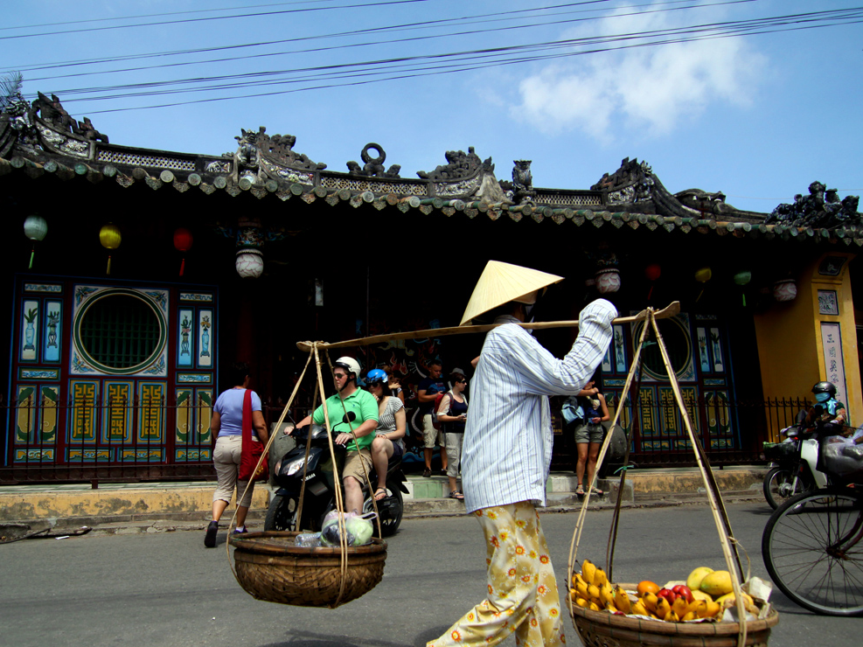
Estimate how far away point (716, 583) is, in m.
2.23
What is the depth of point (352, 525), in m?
2.71
